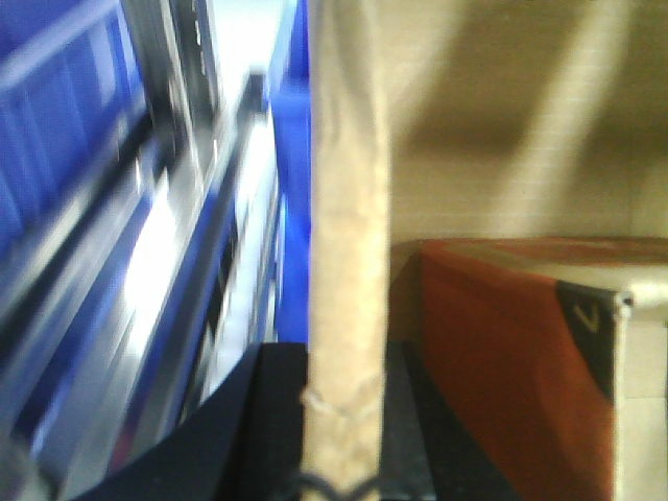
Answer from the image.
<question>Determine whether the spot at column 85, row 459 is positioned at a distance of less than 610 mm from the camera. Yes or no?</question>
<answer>Yes.</answer>
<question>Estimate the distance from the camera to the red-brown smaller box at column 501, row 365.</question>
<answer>Roughly 175 mm.</answer>
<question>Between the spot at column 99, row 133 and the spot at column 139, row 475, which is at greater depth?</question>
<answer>The spot at column 99, row 133.</answer>
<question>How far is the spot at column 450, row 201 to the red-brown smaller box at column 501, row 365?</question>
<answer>Roughly 107 mm.</answer>
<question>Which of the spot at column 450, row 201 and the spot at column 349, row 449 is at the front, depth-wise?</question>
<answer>The spot at column 349, row 449.</answer>
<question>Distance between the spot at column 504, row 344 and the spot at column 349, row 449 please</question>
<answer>Roughly 119 mm.</answer>
